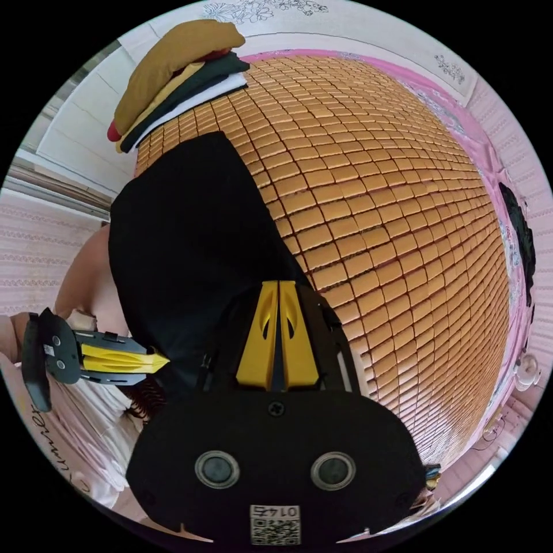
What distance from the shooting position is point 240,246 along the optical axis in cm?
19.1

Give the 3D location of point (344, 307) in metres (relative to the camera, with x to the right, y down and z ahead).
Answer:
(0.082, 0.031, 0.184)

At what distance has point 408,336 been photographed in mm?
183

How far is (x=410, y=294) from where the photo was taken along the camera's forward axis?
0.596 ft

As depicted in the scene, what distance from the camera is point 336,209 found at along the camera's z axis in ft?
0.618

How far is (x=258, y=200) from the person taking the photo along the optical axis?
0.189 metres

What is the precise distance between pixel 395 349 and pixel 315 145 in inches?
12.95

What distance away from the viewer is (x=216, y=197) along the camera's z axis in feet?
0.626

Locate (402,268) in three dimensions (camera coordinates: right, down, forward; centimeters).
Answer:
(17.2, -1.9, 18.2)

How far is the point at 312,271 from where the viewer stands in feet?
0.615

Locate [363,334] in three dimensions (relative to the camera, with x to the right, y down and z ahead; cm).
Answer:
(11.1, 6.8, 18.4)

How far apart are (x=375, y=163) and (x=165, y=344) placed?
16.92 inches

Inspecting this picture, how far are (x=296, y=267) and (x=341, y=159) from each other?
0.599ft

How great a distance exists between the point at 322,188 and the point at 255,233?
0.353 ft

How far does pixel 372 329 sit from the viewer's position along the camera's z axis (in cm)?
18.4

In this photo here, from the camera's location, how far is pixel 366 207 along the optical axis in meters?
0.187

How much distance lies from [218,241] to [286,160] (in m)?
0.150

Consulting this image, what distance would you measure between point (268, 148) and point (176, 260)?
213mm
